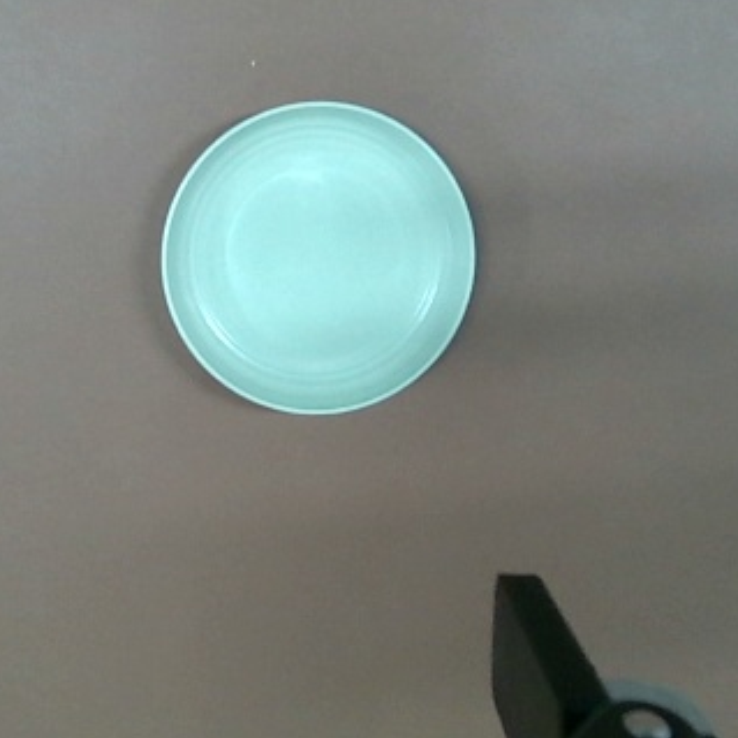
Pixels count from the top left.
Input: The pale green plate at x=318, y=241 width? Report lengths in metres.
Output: I'd say 0.179 metres.
